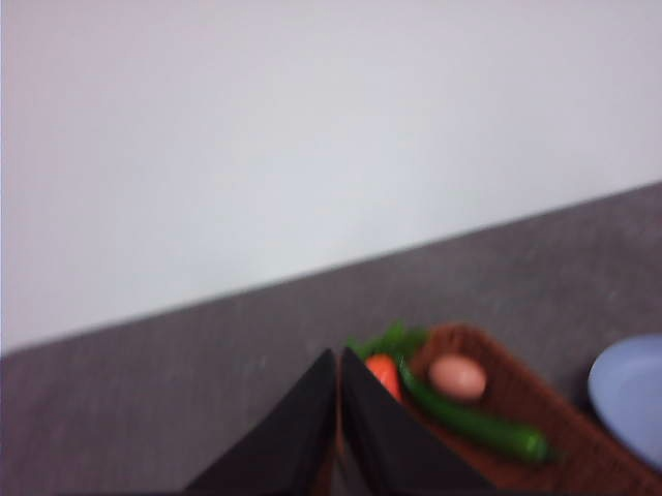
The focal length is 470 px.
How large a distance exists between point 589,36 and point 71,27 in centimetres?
79.4

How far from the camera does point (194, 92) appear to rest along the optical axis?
647 mm

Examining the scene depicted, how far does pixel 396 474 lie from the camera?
0.229 ft

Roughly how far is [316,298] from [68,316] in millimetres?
374

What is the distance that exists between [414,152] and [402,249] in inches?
7.16

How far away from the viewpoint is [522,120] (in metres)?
0.837

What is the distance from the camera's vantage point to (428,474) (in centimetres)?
7.0

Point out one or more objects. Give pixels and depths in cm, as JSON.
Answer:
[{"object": "long green vegetable", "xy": [472, 424], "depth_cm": 44.0}]

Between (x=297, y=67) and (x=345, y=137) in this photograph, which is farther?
(x=345, y=137)

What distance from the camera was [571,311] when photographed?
0.643m

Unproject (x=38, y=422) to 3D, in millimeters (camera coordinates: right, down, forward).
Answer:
(-361, 209, 567)

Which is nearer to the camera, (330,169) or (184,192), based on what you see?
(184,192)

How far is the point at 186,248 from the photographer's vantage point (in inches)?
28.72

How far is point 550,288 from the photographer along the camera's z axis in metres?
0.698

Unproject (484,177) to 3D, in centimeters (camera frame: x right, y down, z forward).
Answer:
(26.7, -13.1, 86.2)

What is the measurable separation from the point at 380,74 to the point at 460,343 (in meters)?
0.425

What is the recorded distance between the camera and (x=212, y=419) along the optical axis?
0.540 m

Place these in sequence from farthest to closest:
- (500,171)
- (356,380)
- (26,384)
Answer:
(500,171), (26,384), (356,380)
